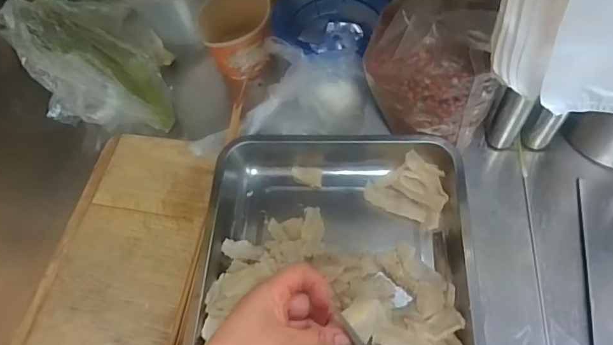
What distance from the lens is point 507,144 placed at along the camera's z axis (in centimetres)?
58.8

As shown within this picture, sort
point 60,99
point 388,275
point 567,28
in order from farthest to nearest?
point 60,99, point 388,275, point 567,28

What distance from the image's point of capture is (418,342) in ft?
1.39

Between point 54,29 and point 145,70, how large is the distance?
0.622ft

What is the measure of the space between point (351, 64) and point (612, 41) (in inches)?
12.63

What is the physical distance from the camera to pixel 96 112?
651mm

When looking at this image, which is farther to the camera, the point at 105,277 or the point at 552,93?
the point at 105,277

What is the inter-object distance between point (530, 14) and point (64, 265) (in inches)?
22.01

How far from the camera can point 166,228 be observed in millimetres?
560

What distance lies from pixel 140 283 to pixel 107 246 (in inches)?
2.82

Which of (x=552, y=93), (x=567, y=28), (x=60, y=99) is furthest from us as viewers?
(x=60, y=99)

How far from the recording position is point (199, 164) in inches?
23.22

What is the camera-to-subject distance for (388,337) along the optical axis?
427 mm

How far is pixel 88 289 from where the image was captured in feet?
1.74

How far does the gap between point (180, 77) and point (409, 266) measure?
49.6 cm

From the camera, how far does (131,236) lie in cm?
56.1

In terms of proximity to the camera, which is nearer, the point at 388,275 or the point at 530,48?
the point at 530,48

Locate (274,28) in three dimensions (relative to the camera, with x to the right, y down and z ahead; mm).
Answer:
(-48, -219, 669)

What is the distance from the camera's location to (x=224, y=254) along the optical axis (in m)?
0.51

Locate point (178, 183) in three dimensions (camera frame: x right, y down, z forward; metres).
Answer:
(-0.167, 0.014, 0.590)

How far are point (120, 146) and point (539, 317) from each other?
22.45 inches

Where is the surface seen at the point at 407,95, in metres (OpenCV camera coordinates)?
(0.111, -0.085, 0.484)

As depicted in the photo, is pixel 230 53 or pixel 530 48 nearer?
pixel 530 48
